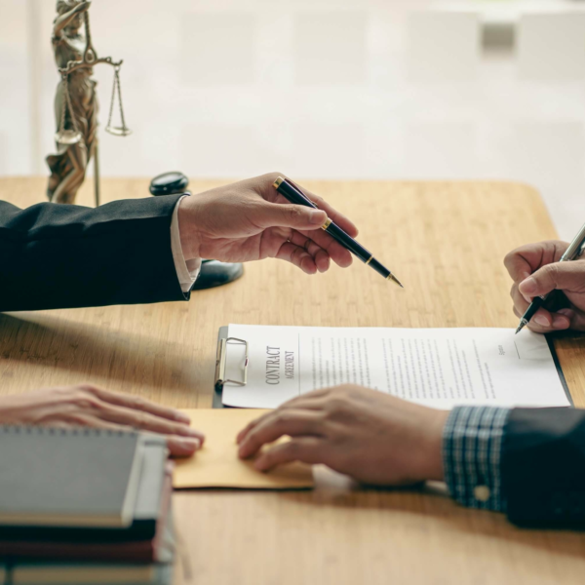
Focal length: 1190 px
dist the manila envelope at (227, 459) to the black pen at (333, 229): 0.282 meters
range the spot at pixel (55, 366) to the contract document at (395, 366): 0.297 meters
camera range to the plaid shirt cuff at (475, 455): 0.870 meters
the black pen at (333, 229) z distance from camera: 1.106 meters
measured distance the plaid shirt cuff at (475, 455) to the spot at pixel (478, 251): 0.411 meters
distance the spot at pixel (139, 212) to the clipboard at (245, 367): 0.174 meters
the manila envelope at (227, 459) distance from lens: 0.913 meters
